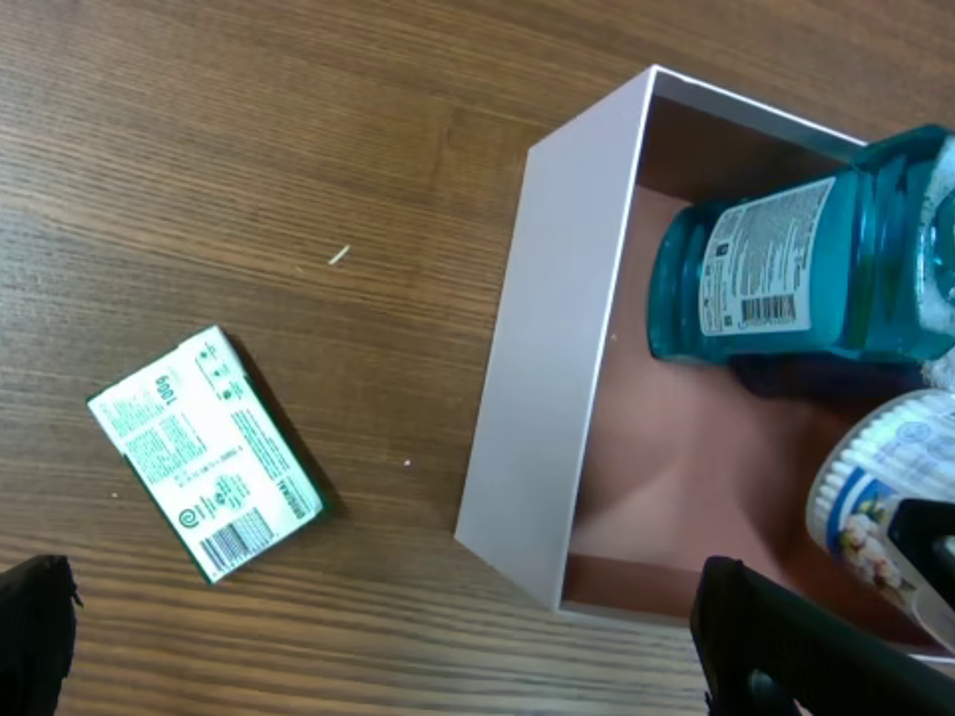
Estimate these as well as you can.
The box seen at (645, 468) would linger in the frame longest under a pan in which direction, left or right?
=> right
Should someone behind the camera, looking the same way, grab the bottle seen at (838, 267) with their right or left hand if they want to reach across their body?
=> left
